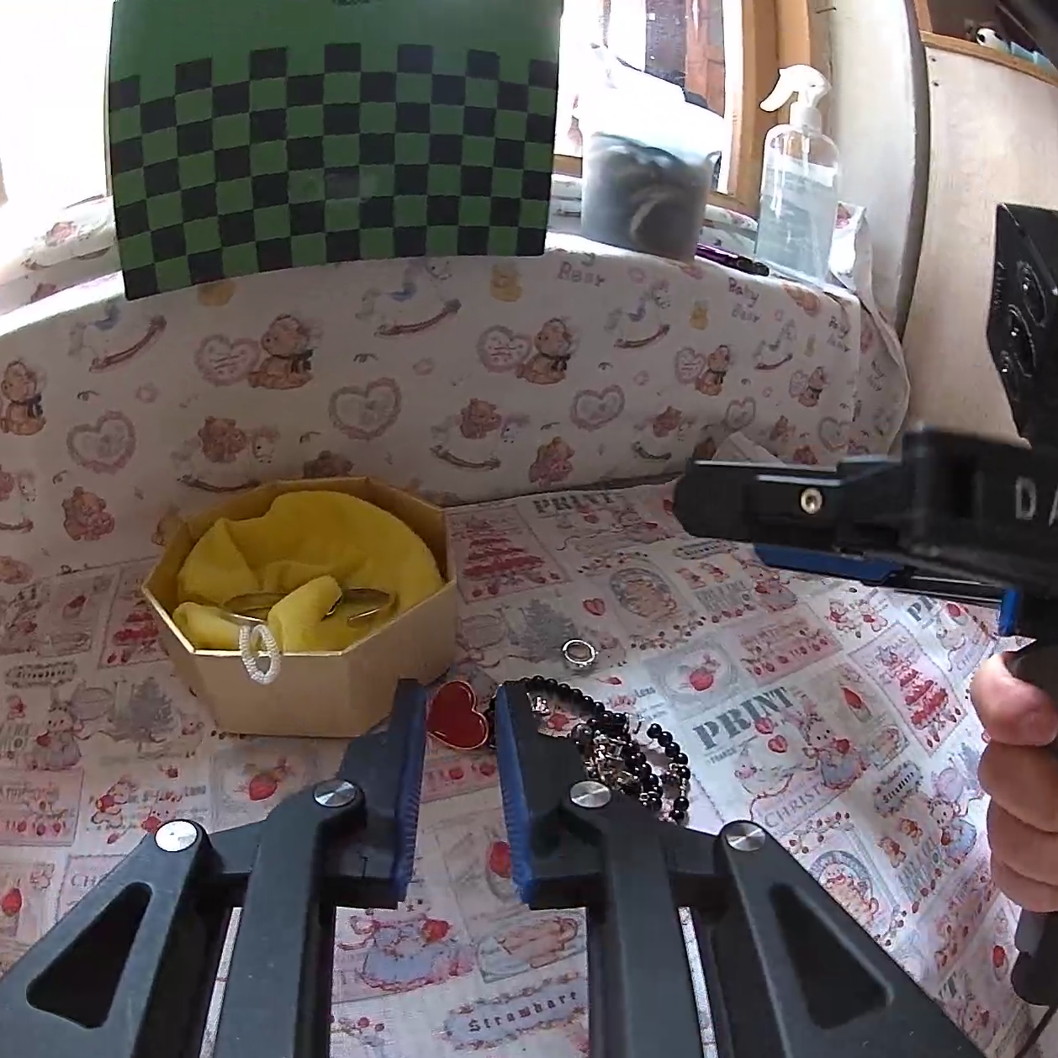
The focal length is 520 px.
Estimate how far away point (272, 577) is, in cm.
22.0
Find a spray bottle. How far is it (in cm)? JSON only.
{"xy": [798, 186], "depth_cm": 26.5}
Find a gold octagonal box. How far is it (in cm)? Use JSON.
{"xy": [306, 674], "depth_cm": 15.2}
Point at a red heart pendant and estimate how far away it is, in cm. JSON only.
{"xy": [457, 716], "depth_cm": 17.9}
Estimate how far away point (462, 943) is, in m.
0.12
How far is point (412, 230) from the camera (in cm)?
17.2
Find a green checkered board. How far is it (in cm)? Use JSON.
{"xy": [331, 144], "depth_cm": 13.7}
